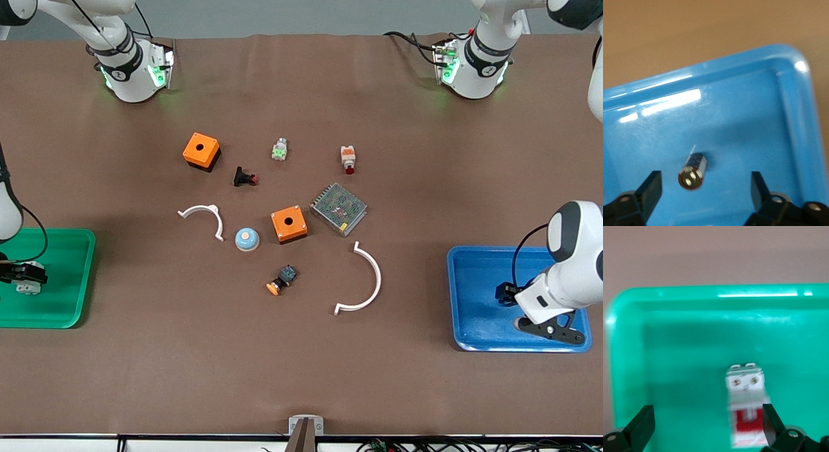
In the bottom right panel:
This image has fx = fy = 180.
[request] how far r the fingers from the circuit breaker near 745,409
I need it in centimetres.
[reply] 3.4 cm
